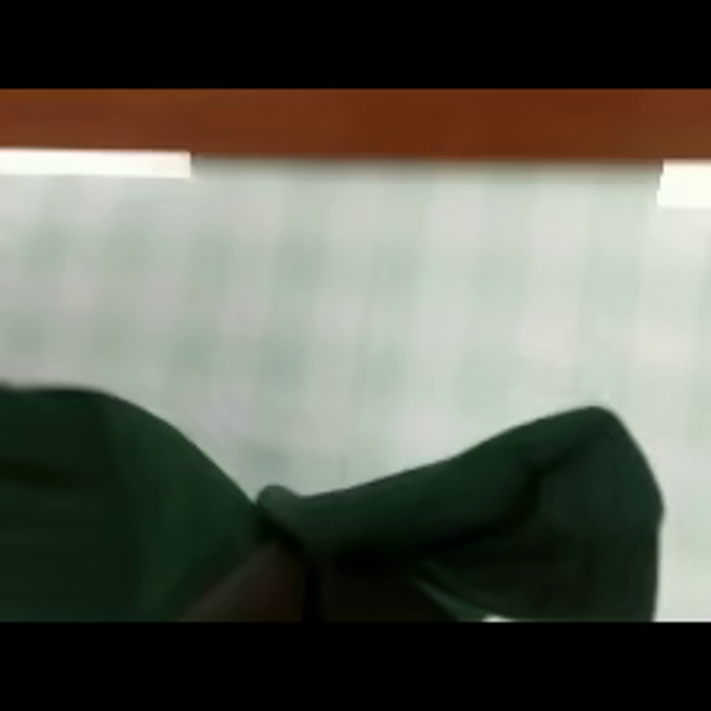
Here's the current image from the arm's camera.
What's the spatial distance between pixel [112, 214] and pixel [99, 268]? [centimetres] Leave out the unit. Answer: 5.0
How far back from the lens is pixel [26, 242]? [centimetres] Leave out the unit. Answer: 67.3
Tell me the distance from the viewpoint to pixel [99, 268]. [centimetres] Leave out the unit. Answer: 64.8
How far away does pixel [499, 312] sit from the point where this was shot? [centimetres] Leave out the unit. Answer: 55.3
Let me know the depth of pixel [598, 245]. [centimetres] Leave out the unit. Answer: 54.5
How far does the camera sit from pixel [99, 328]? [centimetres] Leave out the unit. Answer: 63.6
